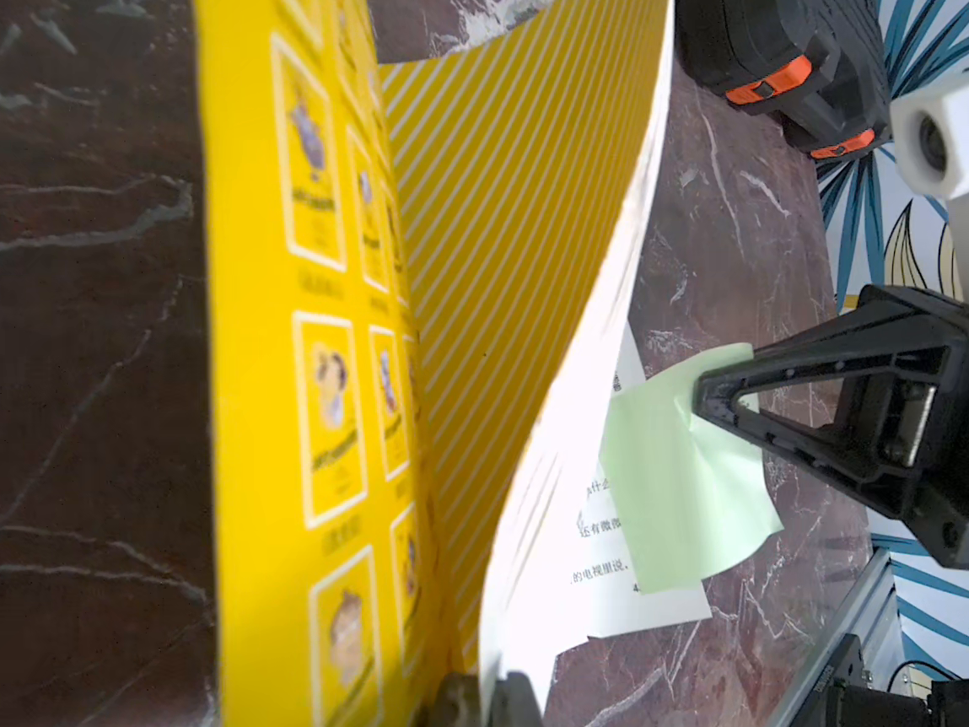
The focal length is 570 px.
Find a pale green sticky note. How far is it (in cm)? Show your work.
Location: (682, 472)
Opposite edges: (670, 368), (705, 577)
Size in pixels = sqrt((705 - 670)**2 + (577 - 368)**2) = 212 px
True size ~ 8.3 cm
Depth = focal length * true size / size in pixels = 570 * 8.3 / 212 = 22.3 cm
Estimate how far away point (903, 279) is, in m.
0.673
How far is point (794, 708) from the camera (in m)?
0.432
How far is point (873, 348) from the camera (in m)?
0.192
